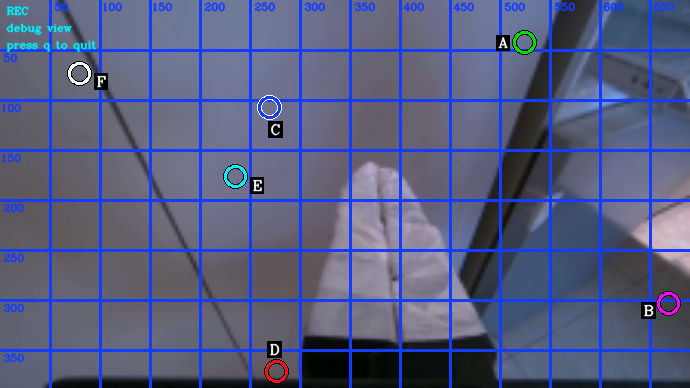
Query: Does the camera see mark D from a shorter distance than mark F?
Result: nope
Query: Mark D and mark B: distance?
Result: 135.4 cm
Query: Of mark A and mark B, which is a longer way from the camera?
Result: mark B
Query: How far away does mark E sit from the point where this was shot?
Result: 38.8 cm
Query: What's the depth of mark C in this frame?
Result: 35.5 cm
